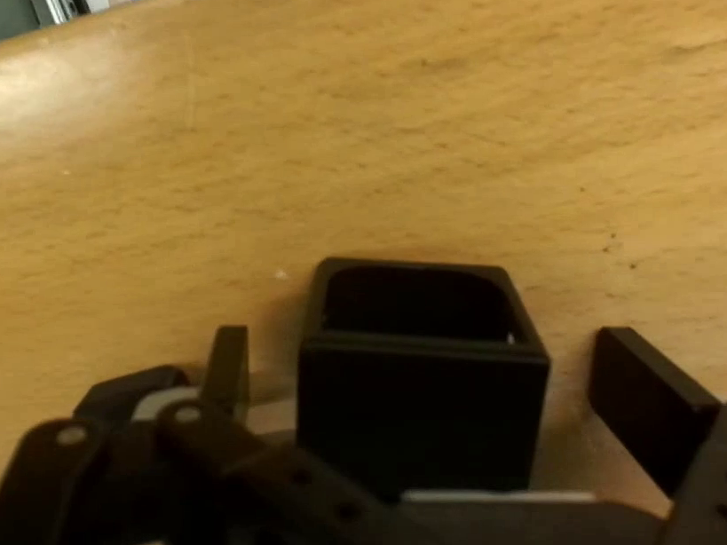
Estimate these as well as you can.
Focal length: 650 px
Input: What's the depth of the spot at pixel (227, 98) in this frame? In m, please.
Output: 0.144
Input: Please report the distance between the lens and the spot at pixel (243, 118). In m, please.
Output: 0.146
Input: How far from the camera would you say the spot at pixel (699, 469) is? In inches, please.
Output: 3.9
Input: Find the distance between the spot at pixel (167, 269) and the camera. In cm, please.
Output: 16.0
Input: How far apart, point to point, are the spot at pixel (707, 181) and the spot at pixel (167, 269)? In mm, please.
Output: 126
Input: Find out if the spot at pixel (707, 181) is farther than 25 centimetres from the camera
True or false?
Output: False.
